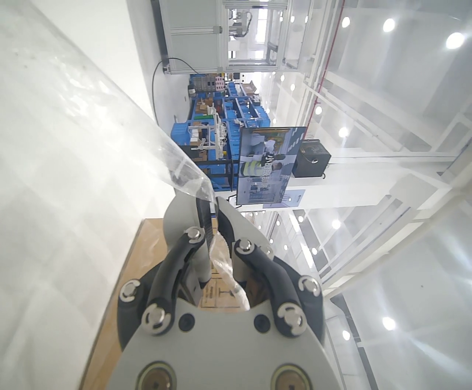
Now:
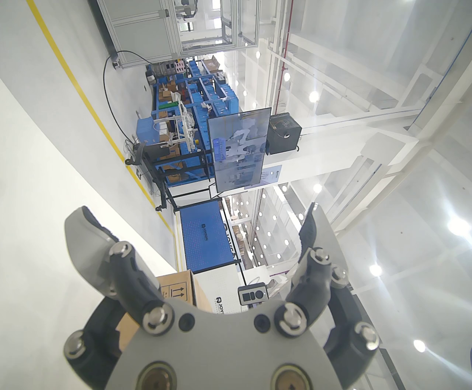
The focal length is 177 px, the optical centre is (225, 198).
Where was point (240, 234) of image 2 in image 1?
hidden
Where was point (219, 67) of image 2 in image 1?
[255, 91]
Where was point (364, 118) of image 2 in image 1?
[396, 157]
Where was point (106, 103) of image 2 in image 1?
[151, 100]
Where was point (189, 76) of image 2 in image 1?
[226, 95]
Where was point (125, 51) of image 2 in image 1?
[177, 58]
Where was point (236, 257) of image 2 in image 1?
hidden
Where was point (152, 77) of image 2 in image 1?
[193, 90]
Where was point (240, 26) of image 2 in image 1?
[285, 52]
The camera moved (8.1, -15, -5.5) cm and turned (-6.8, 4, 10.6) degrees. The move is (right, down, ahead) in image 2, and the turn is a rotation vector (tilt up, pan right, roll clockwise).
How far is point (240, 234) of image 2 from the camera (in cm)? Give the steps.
Same point in image 1: hidden, so can't triangulate
Estimated depth ≈ 606.2 cm
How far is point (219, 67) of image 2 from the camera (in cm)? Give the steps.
Same point in image 1: (255, 91)
Lens distortion: small
Corrected for the turn = (255, 91) rotated by (6.8, -4, -10.6) degrees = (221, 58)
Disparity in y = 58 - 67 = -9 px, too small to triangulate
Estimated depth ≈ 532.5 cm
